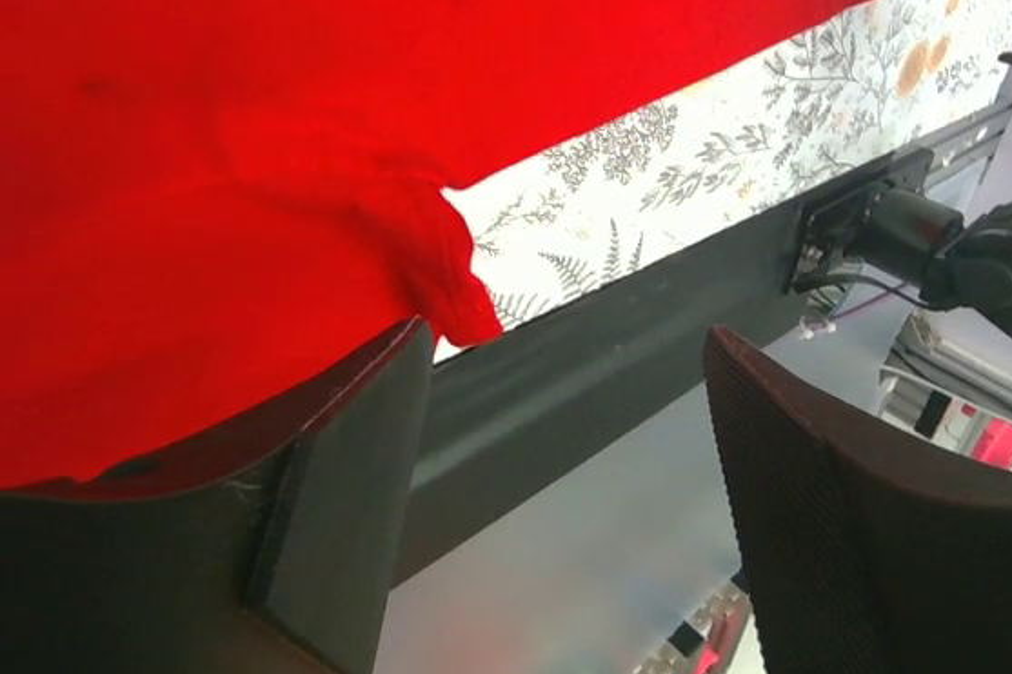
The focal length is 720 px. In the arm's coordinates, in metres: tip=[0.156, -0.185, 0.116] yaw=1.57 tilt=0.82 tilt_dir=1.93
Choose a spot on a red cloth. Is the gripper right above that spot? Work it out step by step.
Red cloth: at (293, 20)
Going straight down, the gripper lands at: (325, 173)
Gap right in the picture ≈ 0.001 m
Gap up in the picture ≈ 0.044 m
Picture right, in the arm's axes = (cos(yaw), sin(yaw)) = (cos(1.57), sin(1.57)) = (0.001, 1.000)
Picture up, in the arm's axes = (-sin(yaw), cos(yaw)) = (-1.000, 0.001)
Move = gap right * picture right + gap up * picture up = 0.001 * (0.001, 1.000) + 0.044 * (-1.000, 0.001) = (-0.044, 0.001) m
Target = tip + move = (0.156, -0.185) + (-0.044, 0.001) = (0.112, -0.184) m
Length of the move = sqrt((-0.044)^2 + 0.001^2) = 0.044 m
Lined up (within 0.02 m)? 0.044 >= 0.02, so no
